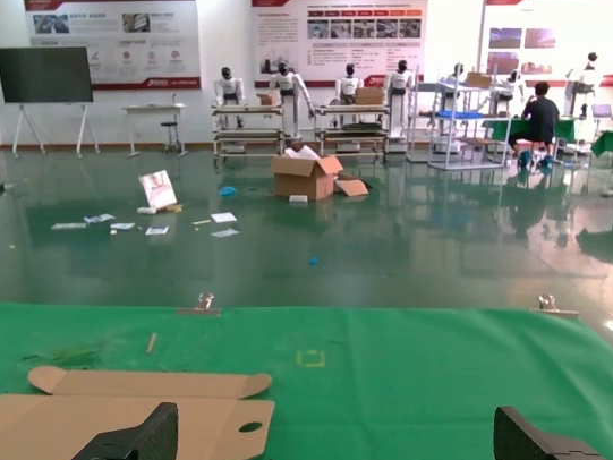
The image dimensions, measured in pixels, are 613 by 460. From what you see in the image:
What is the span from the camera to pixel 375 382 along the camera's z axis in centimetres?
56.8

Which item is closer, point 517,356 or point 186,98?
point 517,356

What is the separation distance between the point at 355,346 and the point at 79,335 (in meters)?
0.416

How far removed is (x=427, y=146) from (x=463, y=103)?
840 millimetres

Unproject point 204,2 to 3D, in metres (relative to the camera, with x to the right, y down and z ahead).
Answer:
(-1.417, -3.162, 6.115)

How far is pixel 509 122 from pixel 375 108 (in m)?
1.833

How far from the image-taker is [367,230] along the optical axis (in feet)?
12.008

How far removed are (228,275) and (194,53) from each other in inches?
182.97

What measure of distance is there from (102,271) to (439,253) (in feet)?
7.529

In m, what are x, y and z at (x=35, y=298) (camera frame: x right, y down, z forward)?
(-1.519, 0.384, 2.483)

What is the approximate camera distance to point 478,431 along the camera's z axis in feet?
1.587

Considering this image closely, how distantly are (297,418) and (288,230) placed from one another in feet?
10.293

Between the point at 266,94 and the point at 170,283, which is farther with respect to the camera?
the point at 266,94

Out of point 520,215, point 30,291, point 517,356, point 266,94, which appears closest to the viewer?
point 517,356

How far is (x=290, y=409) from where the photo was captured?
20.46 inches

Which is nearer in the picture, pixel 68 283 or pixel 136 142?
pixel 68 283

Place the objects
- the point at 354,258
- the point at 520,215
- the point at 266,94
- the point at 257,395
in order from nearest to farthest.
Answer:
the point at 257,395
the point at 354,258
the point at 520,215
the point at 266,94

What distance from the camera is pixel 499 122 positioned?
5.801 m

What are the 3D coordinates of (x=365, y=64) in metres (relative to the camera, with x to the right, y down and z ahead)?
(0.867, -2.442, 6.487)

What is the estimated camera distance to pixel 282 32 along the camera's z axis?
631.0 centimetres

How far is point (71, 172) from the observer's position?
552.9cm

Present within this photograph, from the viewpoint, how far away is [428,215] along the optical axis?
4072mm

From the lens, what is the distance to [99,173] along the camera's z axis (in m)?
5.487
